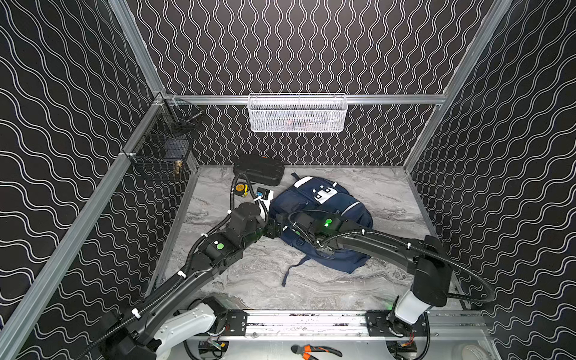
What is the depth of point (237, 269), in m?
0.877
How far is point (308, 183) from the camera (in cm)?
104.3
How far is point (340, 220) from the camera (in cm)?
58.2
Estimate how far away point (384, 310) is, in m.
0.792
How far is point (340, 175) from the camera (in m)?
1.197
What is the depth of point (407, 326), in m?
0.648
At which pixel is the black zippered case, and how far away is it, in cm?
(269, 170), 112.6 cm
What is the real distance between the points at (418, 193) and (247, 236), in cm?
100.3
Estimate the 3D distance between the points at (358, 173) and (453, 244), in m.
0.520
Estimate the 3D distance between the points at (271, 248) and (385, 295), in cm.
46.6
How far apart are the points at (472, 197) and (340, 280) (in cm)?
56.6
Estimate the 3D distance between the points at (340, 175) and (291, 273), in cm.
57.7
